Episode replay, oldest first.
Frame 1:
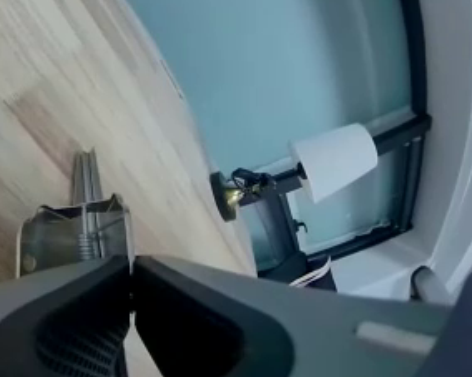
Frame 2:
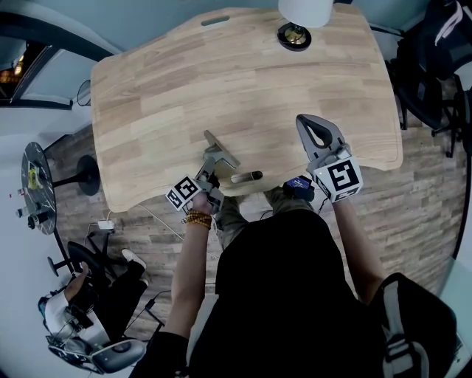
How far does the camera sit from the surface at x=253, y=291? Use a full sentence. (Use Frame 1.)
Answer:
The distance between the camera and the surface at x=253, y=291 comes out to 8.3 cm.
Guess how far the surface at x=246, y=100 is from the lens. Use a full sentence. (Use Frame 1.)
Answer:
The distance between the lens and the surface at x=246, y=100 is 110.3 cm.
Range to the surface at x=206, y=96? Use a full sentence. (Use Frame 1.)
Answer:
The estimated depth of the surface at x=206, y=96 from the camera is 105.4 cm.
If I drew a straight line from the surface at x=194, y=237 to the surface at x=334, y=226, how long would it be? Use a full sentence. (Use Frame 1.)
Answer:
Taking depth into account, the surface at x=194, y=237 and the surface at x=334, y=226 are 164.3 cm apart.
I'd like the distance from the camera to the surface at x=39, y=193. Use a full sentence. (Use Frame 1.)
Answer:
Along the camera's viewing axis, the surface at x=39, y=193 is 12.0 cm out.
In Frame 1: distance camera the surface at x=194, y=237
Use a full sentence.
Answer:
Along the camera's viewing axis, the surface at x=194, y=237 is 39.0 cm out.
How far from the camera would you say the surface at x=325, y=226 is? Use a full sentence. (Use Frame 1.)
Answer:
The estimated depth of the surface at x=325, y=226 from the camera is 182.4 cm.
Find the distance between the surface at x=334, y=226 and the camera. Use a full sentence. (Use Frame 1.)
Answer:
From the look of it, the surface at x=334, y=226 is 184.7 cm from the camera.
